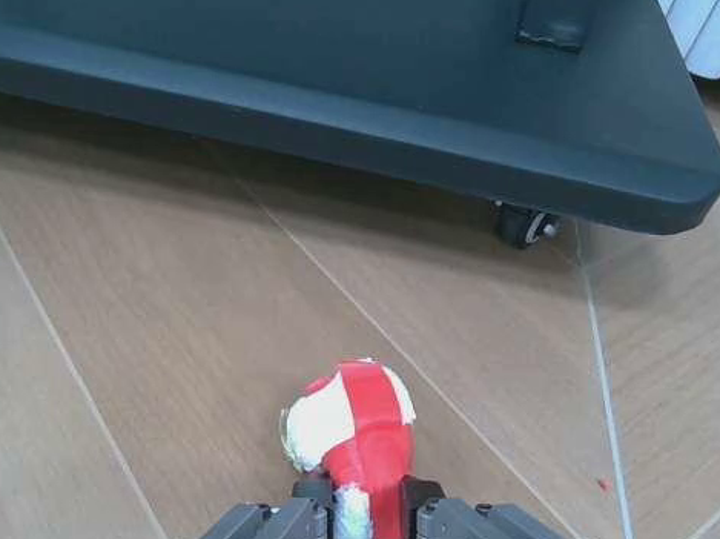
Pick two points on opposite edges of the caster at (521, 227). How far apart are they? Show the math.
True span ~ 3.5 cm
Opposite edges: (495, 222), (552, 234)
Apparent span = sqrt((552 - 495)**2 + (234 - 222)**2) = 58 px
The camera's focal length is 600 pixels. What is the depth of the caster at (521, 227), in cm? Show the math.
Distance from the camera = focal length * true span / apparent span = 600 * 3.5 / 58 = 36.2 cm
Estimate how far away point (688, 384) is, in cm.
31.5
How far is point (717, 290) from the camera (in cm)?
36.8
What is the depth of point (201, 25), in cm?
32.4
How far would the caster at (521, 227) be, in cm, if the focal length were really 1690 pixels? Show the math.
Distance from the camera = focal length * true span / apparent span = 1690 * 3.5 / 58 = 102.0 cm
